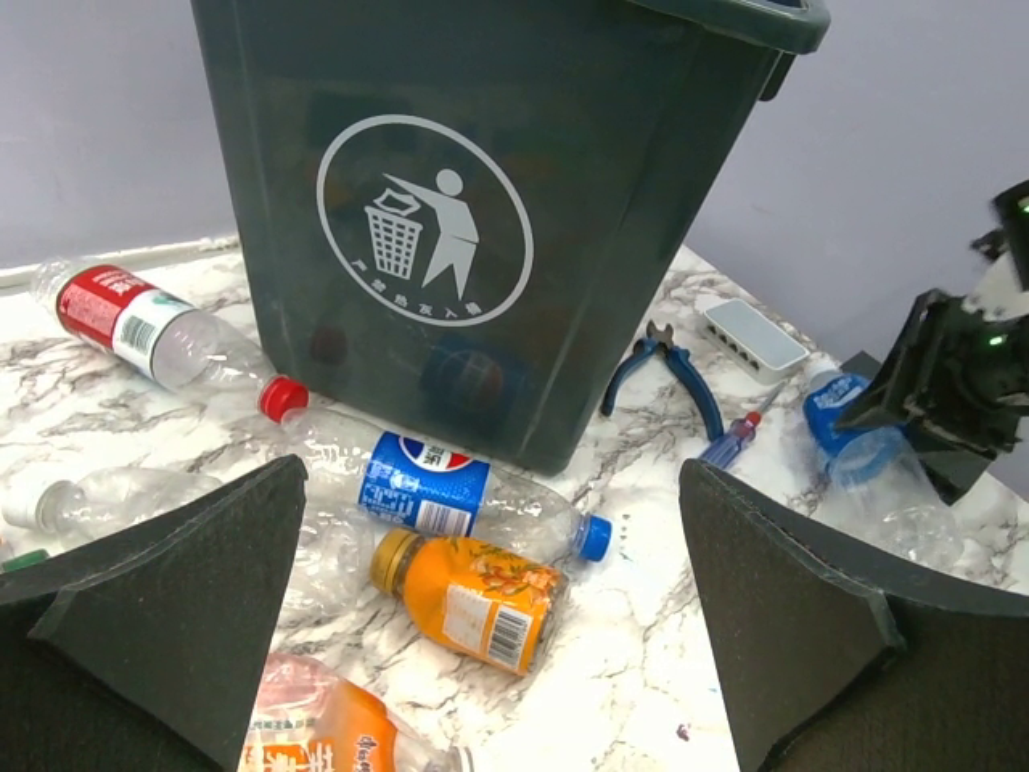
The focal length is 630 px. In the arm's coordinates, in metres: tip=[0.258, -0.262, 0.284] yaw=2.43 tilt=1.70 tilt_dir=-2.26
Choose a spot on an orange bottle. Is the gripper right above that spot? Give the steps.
Orange bottle: pixel (484, 602)
Spot straight below the gripper: below the picture
Gap right in the picture ≈ 0.031 m
Gap up in the picture ≈ 0.084 m
Picture right, in the arm's axes = (cos(yaw), sin(yaw)) = (cos(2.43), sin(2.43)) = (-0.757, 0.653)
Picture up, in the arm's axes = (-sin(yaw), cos(yaw)) = (-0.653, -0.757)
Move = gap right × picture right + gap up × picture up = 0.031 × (-0.757, 0.653) + 0.084 × (-0.653, -0.757) = (-0.078, -0.043) m
New position = tip + move = (0.258, -0.262) + (-0.078, -0.043) = (0.180, -0.305) m
Distance to move = √((-0.078)² + (-0.043)²) = 0.089 m
Lined up (within 0.02 m)? 0.089 ≥ 0.02, so no
